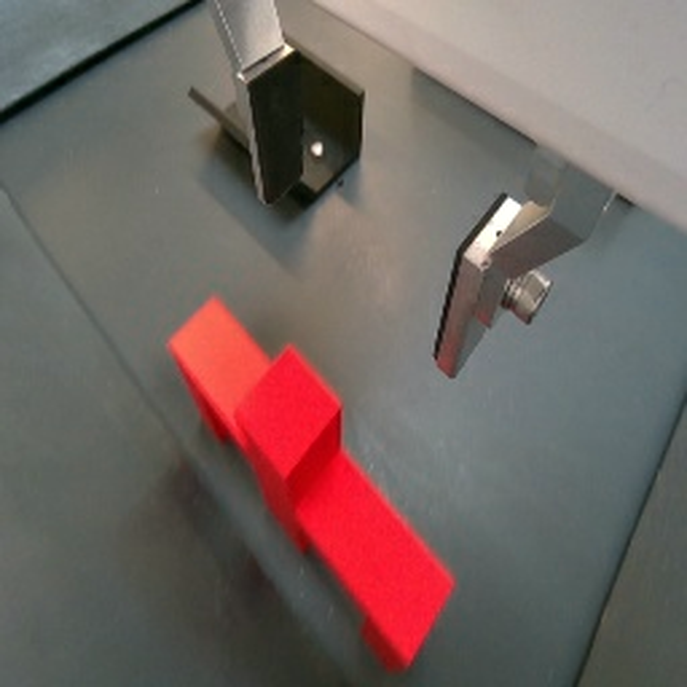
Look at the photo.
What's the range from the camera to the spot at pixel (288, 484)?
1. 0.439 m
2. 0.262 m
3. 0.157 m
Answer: 3
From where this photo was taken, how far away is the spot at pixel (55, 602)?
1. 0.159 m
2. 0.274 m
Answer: 1
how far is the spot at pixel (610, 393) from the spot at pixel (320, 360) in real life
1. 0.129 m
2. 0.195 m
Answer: 2
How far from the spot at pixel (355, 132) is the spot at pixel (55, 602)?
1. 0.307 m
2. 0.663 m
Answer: 1
